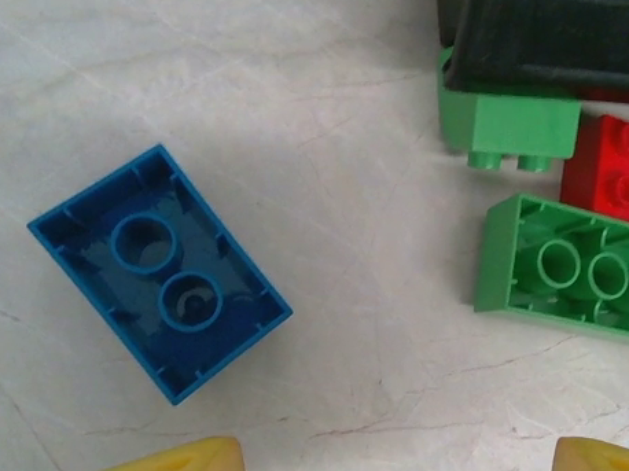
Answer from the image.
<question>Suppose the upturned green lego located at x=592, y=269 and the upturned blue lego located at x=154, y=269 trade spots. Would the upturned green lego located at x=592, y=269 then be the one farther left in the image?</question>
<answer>yes</answer>
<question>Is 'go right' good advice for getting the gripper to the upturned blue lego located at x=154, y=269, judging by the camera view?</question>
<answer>no</answer>
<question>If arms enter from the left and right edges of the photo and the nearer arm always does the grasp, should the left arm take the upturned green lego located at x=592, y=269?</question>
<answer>no</answer>
